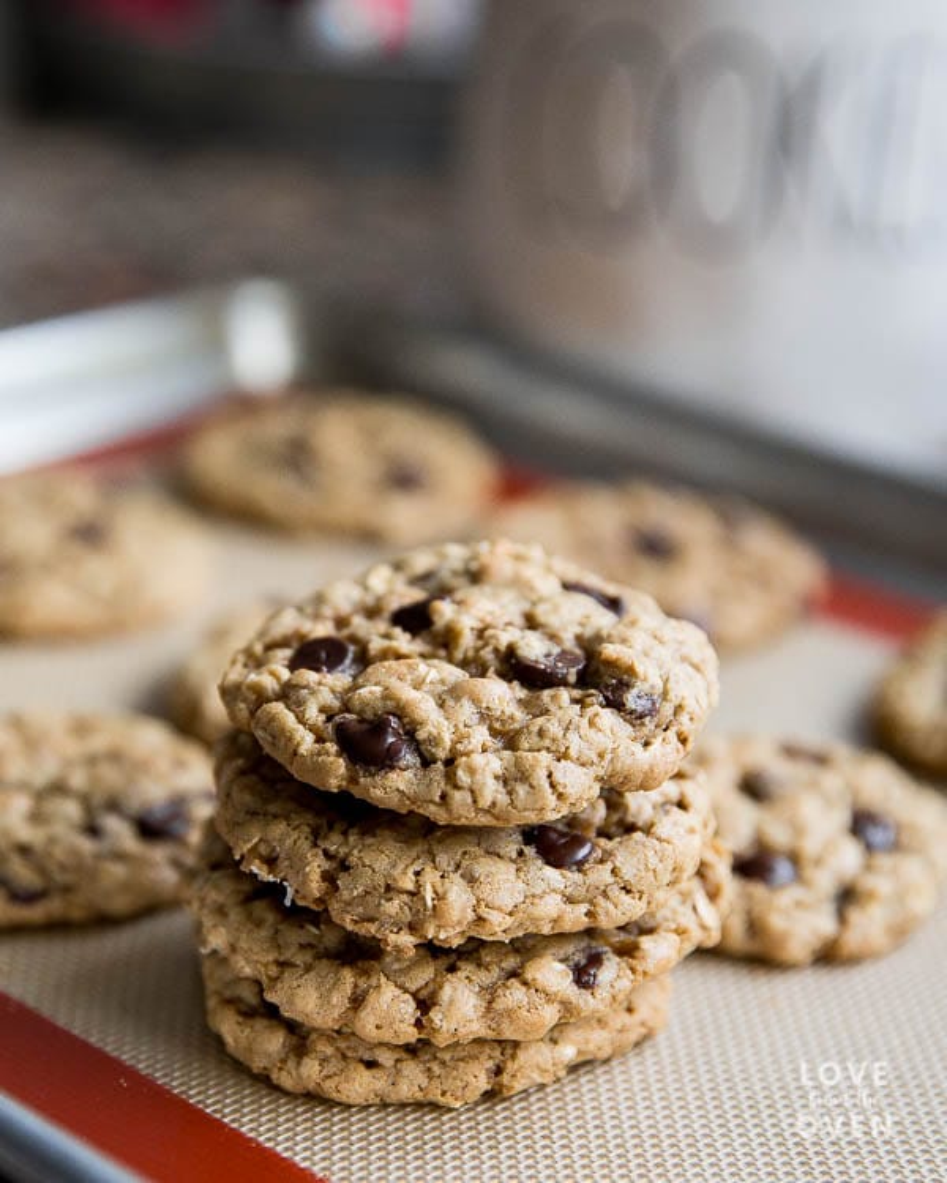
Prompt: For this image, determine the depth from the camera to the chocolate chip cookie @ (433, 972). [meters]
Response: 0.345 m.

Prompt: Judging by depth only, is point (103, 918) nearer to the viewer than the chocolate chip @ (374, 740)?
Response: No.

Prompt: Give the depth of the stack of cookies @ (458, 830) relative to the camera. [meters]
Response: 0.343 m.

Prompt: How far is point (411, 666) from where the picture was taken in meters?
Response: 0.348 m.

